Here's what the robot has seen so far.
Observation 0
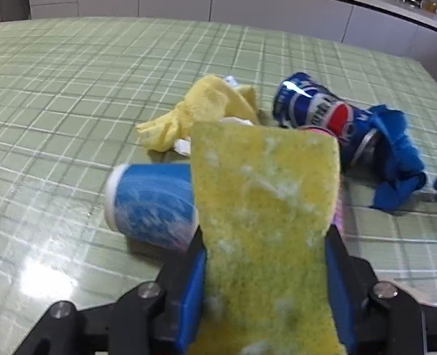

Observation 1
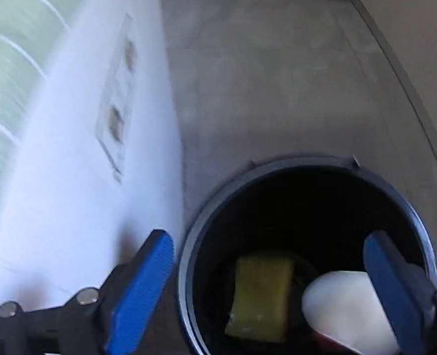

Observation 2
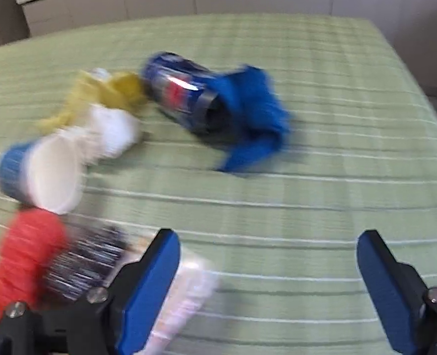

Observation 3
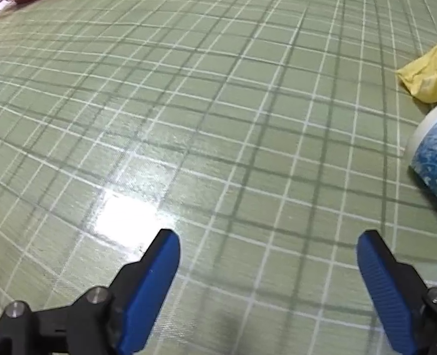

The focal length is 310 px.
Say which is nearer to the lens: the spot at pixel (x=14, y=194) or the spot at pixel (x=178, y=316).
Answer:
the spot at pixel (x=178, y=316)
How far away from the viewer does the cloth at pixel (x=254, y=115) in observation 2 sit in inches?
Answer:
11.3 inches
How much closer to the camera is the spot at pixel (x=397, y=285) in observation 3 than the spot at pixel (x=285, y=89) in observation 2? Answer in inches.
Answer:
11.8 inches
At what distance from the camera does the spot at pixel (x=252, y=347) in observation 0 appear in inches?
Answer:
3.6 inches
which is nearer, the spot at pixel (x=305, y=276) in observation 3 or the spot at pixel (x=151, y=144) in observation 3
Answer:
the spot at pixel (x=305, y=276) in observation 3
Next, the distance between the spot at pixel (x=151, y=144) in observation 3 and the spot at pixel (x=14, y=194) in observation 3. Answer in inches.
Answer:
4.7 inches
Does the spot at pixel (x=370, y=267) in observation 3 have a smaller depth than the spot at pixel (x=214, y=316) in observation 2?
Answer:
yes
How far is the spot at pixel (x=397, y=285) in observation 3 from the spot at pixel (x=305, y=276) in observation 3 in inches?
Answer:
3.2 inches
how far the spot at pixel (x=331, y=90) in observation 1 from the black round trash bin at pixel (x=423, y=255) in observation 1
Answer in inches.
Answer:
42.5 inches
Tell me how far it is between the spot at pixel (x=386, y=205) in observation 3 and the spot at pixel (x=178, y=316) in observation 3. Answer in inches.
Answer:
5.5 inches
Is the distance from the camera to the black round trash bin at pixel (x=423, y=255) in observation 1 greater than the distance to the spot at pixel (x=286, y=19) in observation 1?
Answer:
no
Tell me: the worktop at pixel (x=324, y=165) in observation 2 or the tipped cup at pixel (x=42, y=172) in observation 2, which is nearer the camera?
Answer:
the tipped cup
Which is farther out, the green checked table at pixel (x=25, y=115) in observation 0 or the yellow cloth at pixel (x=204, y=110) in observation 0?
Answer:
the green checked table
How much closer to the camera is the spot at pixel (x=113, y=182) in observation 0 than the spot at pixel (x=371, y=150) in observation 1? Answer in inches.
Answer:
33.7 inches
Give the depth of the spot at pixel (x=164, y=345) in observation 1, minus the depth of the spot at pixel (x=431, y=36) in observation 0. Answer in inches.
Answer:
-37.1 inches
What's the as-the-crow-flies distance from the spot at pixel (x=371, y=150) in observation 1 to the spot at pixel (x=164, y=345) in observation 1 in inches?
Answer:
39.6 inches
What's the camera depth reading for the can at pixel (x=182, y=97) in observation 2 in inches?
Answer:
11.6 inches
